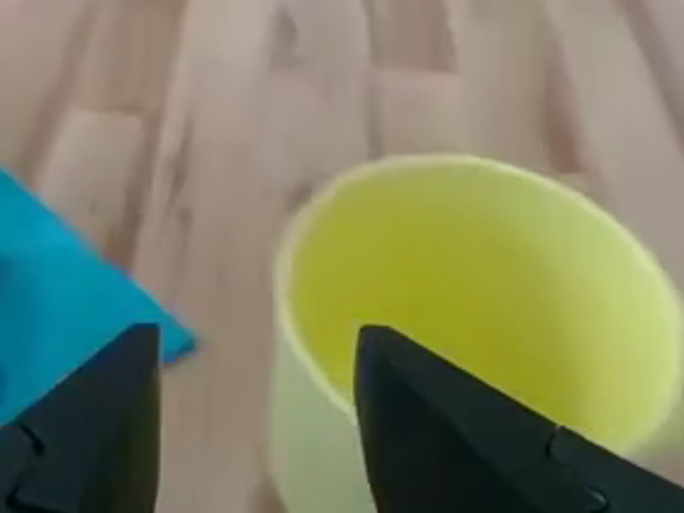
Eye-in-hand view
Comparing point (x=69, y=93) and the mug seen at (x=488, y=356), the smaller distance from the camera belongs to the mug seen at (x=488, y=356).
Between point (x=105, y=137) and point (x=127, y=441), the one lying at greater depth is point (x=105, y=137).
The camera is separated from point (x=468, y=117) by 36.4 cm.
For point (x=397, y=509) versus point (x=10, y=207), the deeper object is point (x=10, y=207).
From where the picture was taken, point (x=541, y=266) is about 20.5 cm away.
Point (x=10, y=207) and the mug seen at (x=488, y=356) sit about 18.7 cm from each other.
